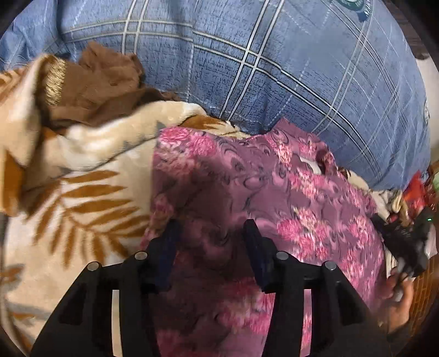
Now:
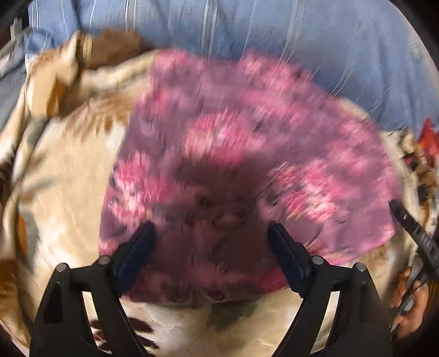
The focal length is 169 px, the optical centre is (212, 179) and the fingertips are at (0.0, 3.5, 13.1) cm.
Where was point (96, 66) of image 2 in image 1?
[68, 121]
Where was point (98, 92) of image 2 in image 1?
[72, 171]
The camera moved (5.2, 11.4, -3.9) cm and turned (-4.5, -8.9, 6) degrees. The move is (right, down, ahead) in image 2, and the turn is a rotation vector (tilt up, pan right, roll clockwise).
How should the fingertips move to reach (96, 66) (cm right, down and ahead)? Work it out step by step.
Match in image 1: (68, 121)
Lens distortion: too large to triangulate
Depth by eye ~ 16.1 cm
Right of the camera ~ -17.1 cm
Down from the camera ~ -16.8 cm
Offset = (right, down, depth) - fingertips = (-17.1, -16.8, 16.1) - (0.0, 3.5, 13.1) = (-17.1, -20.3, 3.0) cm
Between the fingers? no
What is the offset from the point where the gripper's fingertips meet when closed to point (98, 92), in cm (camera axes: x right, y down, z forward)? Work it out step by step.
Match in image 1: (72, 171)
Lens distortion: too large to triangulate
Depth by eye ~ 17.1 cm
Right of the camera ~ -15.9 cm
Down from the camera ~ -12.2 cm
Offset = (right, down, depth) - fingertips = (-15.9, -12.2, 17.1) - (0.0, 3.5, 13.1) = (-15.9, -15.7, 4.0) cm
Between the fingers? no
